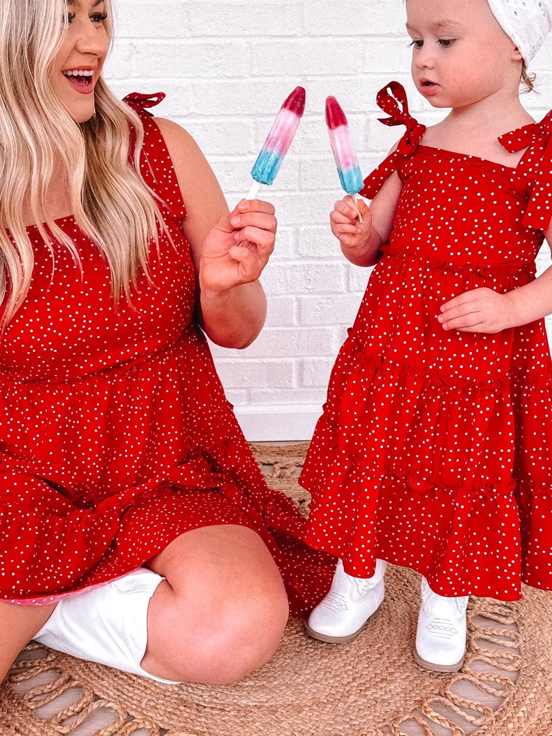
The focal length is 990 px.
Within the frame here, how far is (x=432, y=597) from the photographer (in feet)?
5.07

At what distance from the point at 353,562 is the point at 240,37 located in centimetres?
115

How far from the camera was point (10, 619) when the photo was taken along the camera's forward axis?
1357 millimetres

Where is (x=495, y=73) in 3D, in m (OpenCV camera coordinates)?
(0.29, -0.40, 1.36)

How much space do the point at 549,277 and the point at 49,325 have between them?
2.31 feet

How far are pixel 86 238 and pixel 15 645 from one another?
1.96 feet

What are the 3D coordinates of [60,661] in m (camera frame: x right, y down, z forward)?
(-0.34, 0.46, 1.52)

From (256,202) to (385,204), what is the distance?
29 centimetres

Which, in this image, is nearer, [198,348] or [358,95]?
[198,348]

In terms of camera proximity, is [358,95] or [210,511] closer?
[210,511]

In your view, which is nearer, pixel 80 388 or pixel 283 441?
pixel 80 388

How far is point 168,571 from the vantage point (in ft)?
4.66

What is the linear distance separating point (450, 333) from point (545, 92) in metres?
0.96

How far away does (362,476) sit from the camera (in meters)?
1.43

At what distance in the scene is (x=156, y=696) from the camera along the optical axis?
1457 millimetres

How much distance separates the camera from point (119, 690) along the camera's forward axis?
4.80ft

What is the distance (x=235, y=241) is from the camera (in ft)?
4.50

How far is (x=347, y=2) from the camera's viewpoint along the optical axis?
2038 millimetres

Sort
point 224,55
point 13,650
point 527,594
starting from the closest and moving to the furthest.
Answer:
1. point 13,650
2. point 527,594
3. point 224,55

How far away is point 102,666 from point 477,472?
2.12ft

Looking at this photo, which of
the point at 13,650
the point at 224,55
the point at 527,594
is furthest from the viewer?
the point at 224,55

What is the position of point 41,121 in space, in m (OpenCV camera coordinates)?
(-0.33, -0.34, 1.36)

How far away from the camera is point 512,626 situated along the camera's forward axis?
5.42ft
